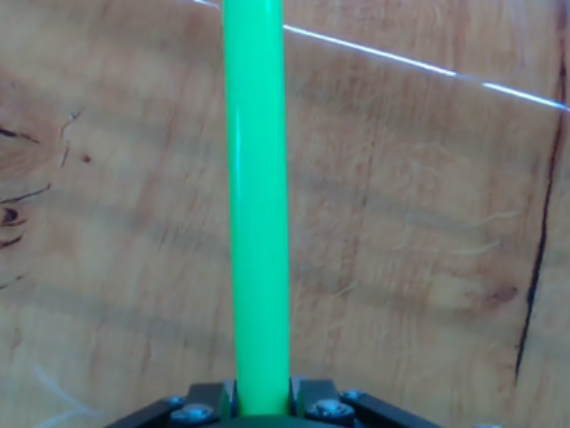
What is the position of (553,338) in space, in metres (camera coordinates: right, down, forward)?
(0.121, 0.056, 0.319)

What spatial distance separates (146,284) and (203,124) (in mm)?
74

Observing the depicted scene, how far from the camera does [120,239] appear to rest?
300mm

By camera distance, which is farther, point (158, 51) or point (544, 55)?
point (544, 55)

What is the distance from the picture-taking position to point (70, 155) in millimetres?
301

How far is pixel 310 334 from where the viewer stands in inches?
12.05

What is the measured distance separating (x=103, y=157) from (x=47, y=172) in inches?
0.95

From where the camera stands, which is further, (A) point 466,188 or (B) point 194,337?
(A) point 466,188

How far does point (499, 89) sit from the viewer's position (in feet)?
1.07

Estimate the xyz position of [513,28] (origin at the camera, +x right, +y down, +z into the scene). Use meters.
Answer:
(0.107, -0.087, 0.330)

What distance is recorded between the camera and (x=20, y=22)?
0.30 meters

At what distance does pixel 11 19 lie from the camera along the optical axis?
0.993 feet

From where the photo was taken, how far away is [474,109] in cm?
32.4

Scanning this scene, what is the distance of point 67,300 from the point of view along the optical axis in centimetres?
29.5

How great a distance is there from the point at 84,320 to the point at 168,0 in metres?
0.14

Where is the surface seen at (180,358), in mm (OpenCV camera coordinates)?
(-44, 62, 299)

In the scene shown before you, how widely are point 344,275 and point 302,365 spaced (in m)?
0.04

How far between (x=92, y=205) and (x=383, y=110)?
0.14 metres

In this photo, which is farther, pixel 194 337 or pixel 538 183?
pixel 538 183

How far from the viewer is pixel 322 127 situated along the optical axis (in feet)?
1.03

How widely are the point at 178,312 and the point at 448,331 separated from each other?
4.69 inches
